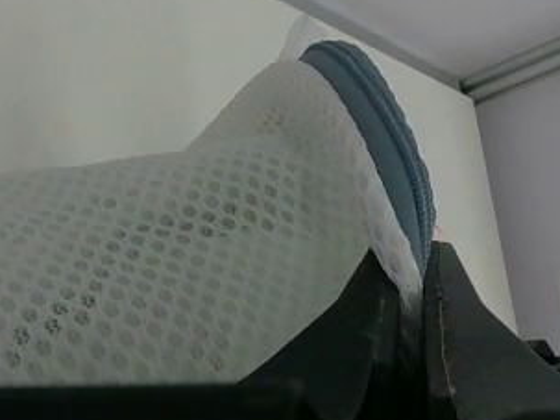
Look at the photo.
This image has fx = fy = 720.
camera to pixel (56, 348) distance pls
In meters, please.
I'd estimate 0.173 m.
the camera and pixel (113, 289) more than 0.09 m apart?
Yes
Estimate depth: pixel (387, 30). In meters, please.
Maybe 0.746 m.
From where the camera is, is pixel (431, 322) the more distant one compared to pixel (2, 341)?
No
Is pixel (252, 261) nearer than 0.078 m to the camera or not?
No
